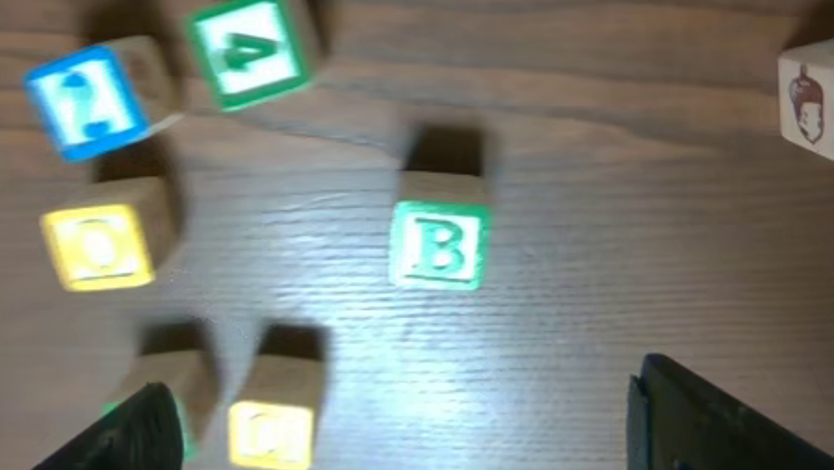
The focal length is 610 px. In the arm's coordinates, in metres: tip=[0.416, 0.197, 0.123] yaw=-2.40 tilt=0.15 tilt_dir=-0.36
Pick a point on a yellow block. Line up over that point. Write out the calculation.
Yellow block: at (272, 424)
Going straight down, the gripper lands at: (412, 217)
Offset right in the image ≈ -0.051 m
Offset up in the image ≈ -0.084 m
Image right, in the arm's axes = (cos(yaw), sin(yaw)) = (cos(-2.40), sin(-2.40)) = (-0.737, -0.675)
Image up, in the arm's axes = (-sin(yaw), cos(yaw)) = (0.675, -0.737)
Move = offset right × image right + offset up × image up = -0.051 × (-0.737, -0.675) + (-0.084) × (0.675, -0.737) = (-0.019, 0.096) m
Target = tip + move = (0.416, 0.197) + (-0.019, 0.096) = (0.397, 0.293) m
Distance to move = √((-0.019)² + 0.096²) = 0.098 m
Already lined up (within 0.02 m)? 0.098 ≥ 0.02, so no
